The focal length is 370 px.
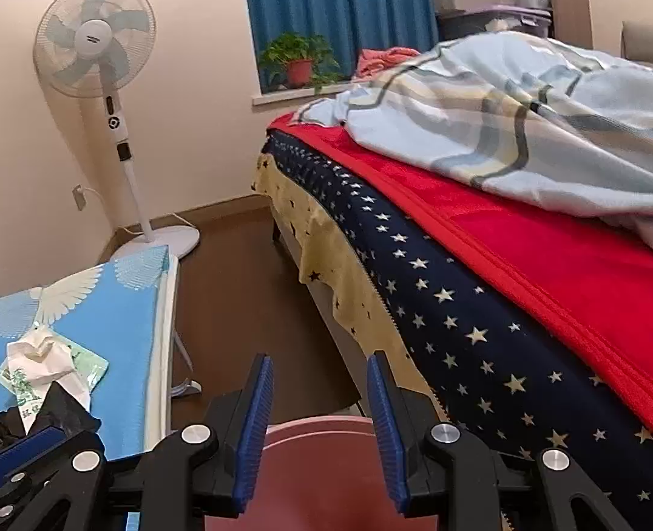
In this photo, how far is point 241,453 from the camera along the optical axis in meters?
0.074

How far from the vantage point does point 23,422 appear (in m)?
0.260

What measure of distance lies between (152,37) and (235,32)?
415 millimetres

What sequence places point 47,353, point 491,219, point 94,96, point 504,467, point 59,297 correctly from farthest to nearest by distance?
1. point 94,96
2. point 59,297
3. point 47,353
4. point 491,219
5. point 504,467

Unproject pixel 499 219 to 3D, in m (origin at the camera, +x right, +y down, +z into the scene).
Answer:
(0.139, -0.038, 0.275)

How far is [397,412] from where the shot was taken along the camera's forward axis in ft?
0.293

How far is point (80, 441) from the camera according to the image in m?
0.123

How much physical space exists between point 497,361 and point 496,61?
468mm

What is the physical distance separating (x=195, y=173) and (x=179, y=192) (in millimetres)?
111

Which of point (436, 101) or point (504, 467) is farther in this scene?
point (436, 101)

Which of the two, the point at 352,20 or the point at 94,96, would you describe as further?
the point at 352,20

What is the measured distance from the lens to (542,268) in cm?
21.2

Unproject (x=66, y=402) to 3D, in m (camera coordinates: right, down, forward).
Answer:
(-0.257, 0.134, 0.285)

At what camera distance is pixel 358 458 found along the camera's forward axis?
0.330m

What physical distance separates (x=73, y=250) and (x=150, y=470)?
4.281 ft

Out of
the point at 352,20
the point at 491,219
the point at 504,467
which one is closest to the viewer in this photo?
the point at 504,467

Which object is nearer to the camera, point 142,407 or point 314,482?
point 142,407

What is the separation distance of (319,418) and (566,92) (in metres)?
0.461

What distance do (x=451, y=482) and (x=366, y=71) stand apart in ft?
6.309

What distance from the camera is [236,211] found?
165.2 centimetres

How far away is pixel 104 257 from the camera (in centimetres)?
133.1

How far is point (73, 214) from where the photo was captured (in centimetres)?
110.6

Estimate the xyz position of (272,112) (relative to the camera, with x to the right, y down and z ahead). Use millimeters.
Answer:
(-231, -668, 1520)
